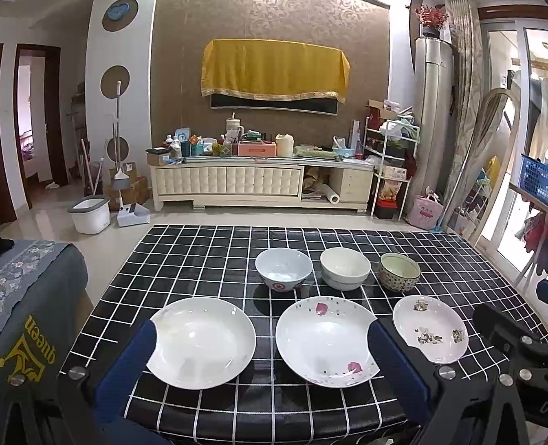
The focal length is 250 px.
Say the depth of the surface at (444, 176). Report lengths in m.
It's 1.908 meters away.

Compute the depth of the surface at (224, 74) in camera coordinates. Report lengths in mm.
Roughly 1700 millimeters from the viewpoint.

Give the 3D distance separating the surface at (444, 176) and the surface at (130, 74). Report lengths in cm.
~294.1 centimeters

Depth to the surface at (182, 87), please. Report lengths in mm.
Approximately 1774 millimeters.

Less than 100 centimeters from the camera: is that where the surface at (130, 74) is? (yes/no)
No.

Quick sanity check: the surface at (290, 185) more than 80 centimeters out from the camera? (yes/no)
Yes.

